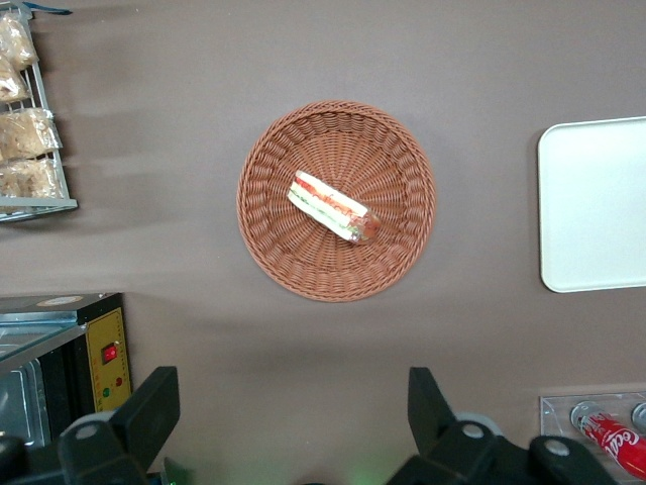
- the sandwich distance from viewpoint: 21.0 inches.
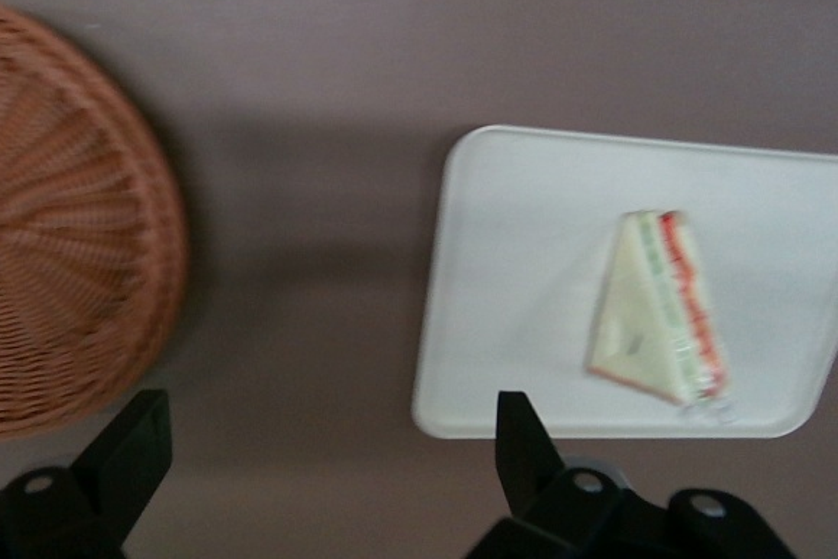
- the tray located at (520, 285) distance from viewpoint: 17.8 inches.
